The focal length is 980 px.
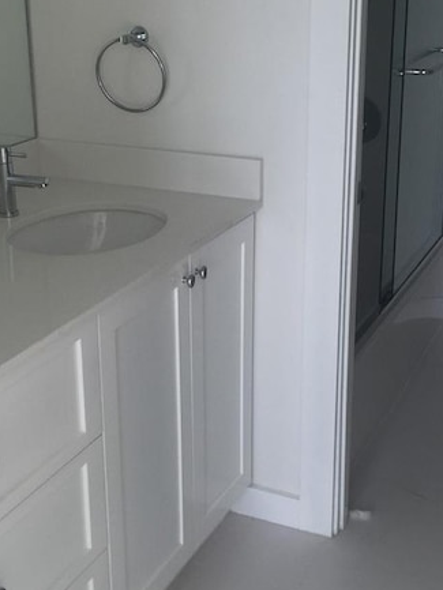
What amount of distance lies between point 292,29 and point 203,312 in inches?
25.7

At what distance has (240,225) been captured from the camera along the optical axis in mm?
2263

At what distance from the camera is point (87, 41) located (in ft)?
7.76

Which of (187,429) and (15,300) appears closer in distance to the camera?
(15,300)

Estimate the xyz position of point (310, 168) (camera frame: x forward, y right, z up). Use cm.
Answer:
(223, 20, 29)

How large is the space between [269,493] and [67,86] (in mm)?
1161

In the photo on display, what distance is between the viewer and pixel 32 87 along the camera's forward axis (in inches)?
97.0

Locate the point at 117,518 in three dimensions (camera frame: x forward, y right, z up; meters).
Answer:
(1.90, -0.20, -0.43)

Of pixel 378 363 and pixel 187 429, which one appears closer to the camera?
pixel 187 429

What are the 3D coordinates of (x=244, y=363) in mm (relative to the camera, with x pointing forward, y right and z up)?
(2421, 57, -168)

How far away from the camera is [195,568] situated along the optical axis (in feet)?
7.82

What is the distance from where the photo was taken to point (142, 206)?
227cm

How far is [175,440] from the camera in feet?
6.91

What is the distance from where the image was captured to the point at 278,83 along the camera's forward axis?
86.9 inches

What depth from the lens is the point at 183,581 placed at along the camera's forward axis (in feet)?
7.68

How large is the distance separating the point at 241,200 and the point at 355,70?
40cm

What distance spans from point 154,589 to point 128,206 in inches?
33.7

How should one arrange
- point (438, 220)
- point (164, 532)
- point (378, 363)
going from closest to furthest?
point (164, 532) < point (378, 363) < point (438, 220)

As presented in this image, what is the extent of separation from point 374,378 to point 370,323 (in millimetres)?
167

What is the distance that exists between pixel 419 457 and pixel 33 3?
165cm

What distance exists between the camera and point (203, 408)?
2.22 meters

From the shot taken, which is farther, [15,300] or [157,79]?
[157,79]

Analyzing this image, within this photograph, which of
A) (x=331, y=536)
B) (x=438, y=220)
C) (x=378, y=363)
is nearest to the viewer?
(x=331, y=536)
